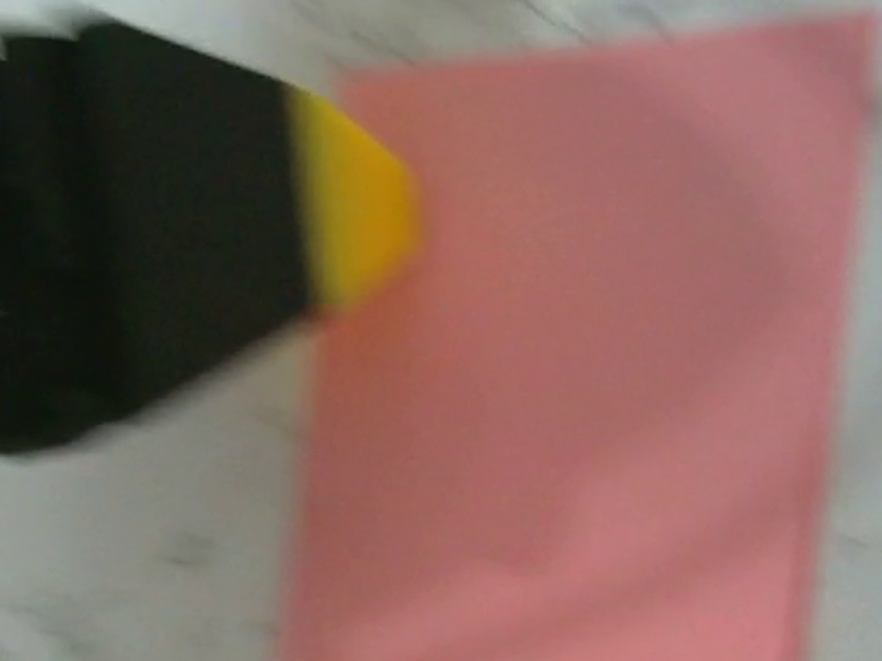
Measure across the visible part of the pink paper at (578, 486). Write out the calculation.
Physical size: about 9.5 cm
Edge pixels: (310, 456), (816, 514)
Apparent size = sqrt((816 - 310)^2 + (514 - 456)^2) = 509 px
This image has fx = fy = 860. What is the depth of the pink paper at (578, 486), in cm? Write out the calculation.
Distance = focal length * physical size / apparent size = 860 * 9.5 / 509 = 16.1 cm
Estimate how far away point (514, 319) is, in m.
0.16
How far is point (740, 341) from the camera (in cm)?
13.8
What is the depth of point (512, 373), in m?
0.16
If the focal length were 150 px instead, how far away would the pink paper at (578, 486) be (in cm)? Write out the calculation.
Distance = focal length * physical size / apparent size = 150 * 9.5 / 509 = 2.8 cm
